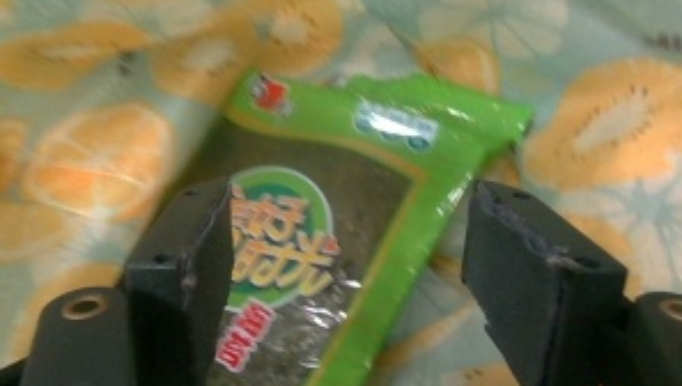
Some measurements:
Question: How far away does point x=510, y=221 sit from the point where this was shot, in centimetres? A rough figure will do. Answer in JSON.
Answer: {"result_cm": 9}

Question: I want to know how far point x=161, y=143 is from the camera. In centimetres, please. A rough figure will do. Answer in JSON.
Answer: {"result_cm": 16}

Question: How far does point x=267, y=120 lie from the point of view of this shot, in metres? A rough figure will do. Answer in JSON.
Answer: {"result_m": 0.18}

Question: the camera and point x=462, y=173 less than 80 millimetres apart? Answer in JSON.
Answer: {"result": false}

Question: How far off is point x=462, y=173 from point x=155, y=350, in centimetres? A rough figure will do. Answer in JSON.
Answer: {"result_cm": 11}

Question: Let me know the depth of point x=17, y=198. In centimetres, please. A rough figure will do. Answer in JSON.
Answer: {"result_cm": 15}

